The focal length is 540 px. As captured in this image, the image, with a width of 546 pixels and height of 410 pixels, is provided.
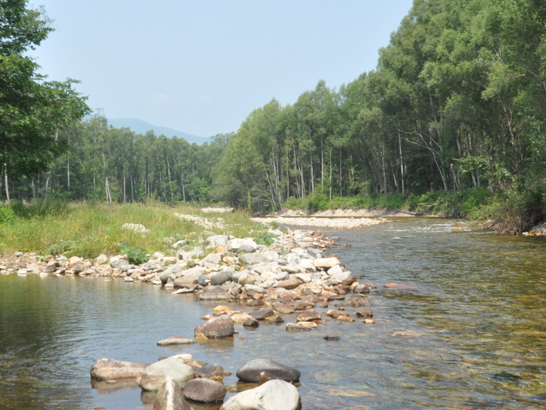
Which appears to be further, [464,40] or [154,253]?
[464,40]

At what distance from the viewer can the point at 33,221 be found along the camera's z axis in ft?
55.4

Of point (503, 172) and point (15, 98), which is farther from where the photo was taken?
point (503, 172)

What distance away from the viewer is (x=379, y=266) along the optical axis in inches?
548

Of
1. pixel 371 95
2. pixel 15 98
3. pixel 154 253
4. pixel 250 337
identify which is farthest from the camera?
pixel 371 95

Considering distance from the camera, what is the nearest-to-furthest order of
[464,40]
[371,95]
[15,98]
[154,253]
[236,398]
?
[236,398] → [154,253] → [15,98] → [464,40] → [371,95]

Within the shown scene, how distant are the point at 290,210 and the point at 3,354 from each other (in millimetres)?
61606

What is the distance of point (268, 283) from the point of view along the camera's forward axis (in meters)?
10.6

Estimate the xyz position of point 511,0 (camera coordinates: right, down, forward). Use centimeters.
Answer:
(975, -844, 2293)

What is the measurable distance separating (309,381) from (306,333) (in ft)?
6.34

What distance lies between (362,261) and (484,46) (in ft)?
76.1

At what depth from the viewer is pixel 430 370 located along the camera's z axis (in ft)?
18.2

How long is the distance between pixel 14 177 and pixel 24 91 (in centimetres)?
517

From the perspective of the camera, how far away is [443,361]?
19.2 feet

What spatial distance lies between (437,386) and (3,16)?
2243cm

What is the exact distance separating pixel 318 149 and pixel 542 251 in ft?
177

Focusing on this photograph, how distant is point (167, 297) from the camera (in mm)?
10043

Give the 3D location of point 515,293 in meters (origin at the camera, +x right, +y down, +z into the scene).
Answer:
(4.23, 1.54, 9.86)

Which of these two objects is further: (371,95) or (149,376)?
(371,95)

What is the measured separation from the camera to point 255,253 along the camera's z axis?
44.8 feet

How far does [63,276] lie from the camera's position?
12720mm

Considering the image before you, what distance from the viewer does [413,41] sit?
44202mm

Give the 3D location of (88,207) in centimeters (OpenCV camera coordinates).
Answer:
(-722, 10, 2038)
